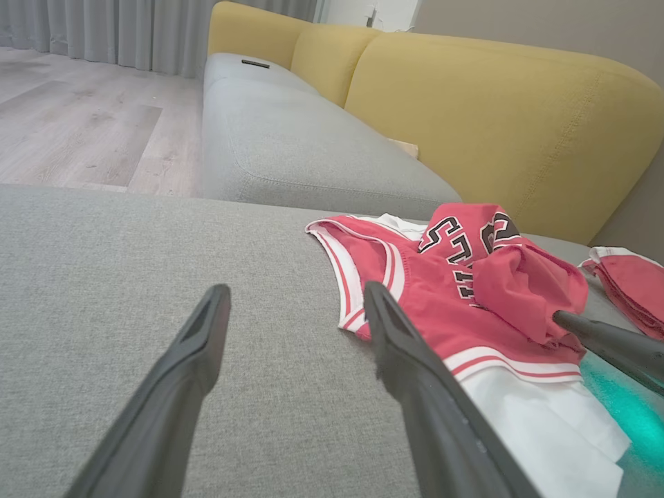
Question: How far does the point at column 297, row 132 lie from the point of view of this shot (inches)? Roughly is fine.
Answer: roughly 32 inches

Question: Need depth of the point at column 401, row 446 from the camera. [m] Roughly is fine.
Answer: roughly 0.19 metres

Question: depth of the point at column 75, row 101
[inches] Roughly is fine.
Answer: roughly 70 inches

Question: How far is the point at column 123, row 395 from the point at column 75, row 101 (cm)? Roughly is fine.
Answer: roughly 228 centimetres

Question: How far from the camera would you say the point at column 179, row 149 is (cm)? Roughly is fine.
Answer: roughly 153 centimetres

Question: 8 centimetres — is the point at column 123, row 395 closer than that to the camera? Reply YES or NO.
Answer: NO

